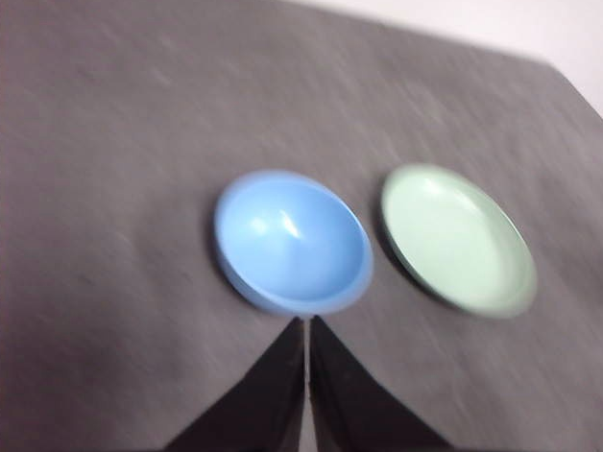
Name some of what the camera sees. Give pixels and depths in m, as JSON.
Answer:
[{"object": "plate", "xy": [459, 239], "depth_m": 0.526}, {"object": "bowl", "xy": [293, 240], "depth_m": 0.416}]

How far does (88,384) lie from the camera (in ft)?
0.956

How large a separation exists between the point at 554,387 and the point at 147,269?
422 millimetres

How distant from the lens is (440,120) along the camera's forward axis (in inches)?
26.85

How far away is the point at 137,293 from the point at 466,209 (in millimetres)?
413

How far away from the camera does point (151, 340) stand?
32.3 centimetres

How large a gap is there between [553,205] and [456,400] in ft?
1.357

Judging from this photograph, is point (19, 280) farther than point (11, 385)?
Yes

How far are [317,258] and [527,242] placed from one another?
1.120ft

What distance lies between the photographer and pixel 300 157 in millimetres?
504

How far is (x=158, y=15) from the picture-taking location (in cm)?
55.2

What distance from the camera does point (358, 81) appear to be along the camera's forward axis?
2.139ft

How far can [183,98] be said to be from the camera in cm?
48.4

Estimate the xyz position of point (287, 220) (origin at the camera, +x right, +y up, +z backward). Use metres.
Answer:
(-0.013, 0.006, -0.418)

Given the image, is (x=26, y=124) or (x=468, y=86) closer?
(x=26, y=124)

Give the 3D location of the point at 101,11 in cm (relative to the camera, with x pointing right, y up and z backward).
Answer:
(-23.3, 25.0, -51.4)

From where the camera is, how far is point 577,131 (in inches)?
34.65

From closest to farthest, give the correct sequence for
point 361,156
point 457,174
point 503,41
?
point 361,156 → point 457,174 → point 503,41
